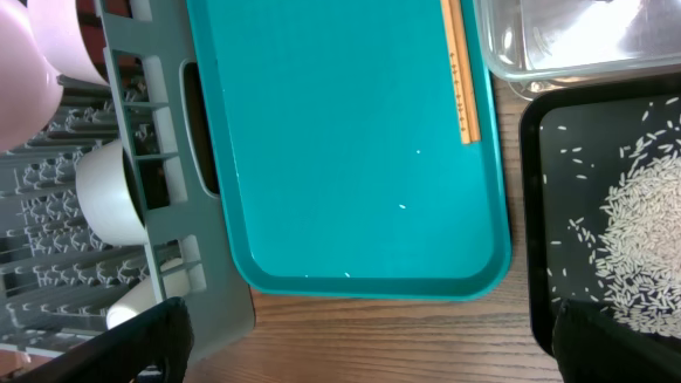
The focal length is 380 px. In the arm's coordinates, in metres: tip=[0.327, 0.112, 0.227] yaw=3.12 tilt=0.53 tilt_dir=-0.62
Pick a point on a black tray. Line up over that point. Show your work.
Black tray: at (606, 127)
Spot straight below the gripper: (496, 189)
Offset right in the image ~ 0.070 m
Offset up in the image ~ 0.048 m
Image right, in the arm's axes = (cos(yaw), sin(yaw)) = (cos(3.12), sin(3.12)) = (-1.000, 0.022)
Image up, in the arm's axes = (-sin(yaw), cos(yaw)) = (-0.022, -1.000)
Move = offset right * image right + offset up * image up = 0.070 * (-1.000, 0.022) + 0.048 * (-0.022, -1.000) = (-0.071, -0.046) m
Target = tip + move = (0.327, 0.112) + (-0.071, -0.046) = (0.256, 0.066) m
Length of the move = sqrt((-0.071)**2 + (-0.046)**2) = 0.085 m
Lined up already (within 0.02 m)? 0.085 >= 0.02, so no
